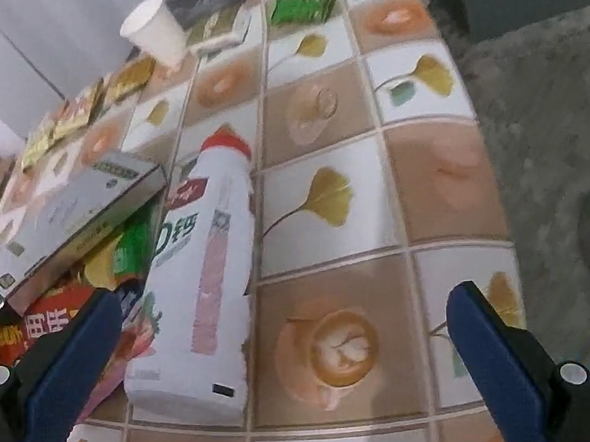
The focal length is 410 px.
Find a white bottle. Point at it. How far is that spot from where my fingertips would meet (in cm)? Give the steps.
Where the fingertips would meet: pixel (285, 291), depth ≈ 12.9 cm
White bottle: pixel (188, 378), depth ≈ 16.5 cm
Forward = object depth - fingertip depth = 16.5 - 12.9 = 3.6 cm
Right of the fingertips ≈ -4.4 cm
Down from the fingertips ≈ 5.4 cm
Total distance = √(forward² + right² + down²) = √(3.6² + (-4.4)² + 5.4²) = 7.8 cm
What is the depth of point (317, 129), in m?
0.319
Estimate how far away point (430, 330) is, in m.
0.191
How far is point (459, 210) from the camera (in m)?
0.233
